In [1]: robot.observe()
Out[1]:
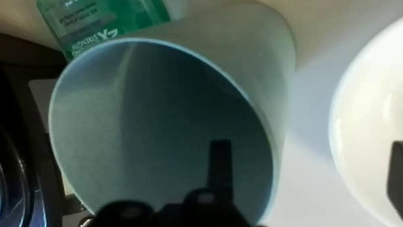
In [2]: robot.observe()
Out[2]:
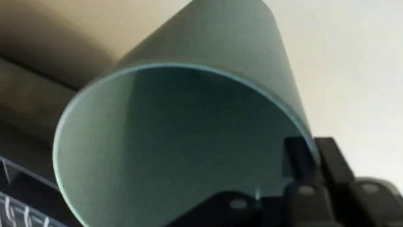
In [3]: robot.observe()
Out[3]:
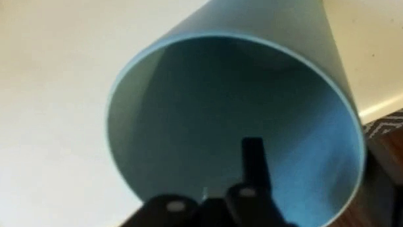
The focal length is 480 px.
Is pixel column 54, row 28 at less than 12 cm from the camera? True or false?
False.
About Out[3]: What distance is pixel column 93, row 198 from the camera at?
Approximately 38.3 cm.
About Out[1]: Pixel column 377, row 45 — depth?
Approximately 22.4 cm.
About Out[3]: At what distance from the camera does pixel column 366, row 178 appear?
Approximately 15.8 cm.
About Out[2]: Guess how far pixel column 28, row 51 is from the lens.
Approximately 56.0 cm.
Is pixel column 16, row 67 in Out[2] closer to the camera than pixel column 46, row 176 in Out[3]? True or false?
False.
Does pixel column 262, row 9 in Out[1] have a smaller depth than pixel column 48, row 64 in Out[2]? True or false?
True.
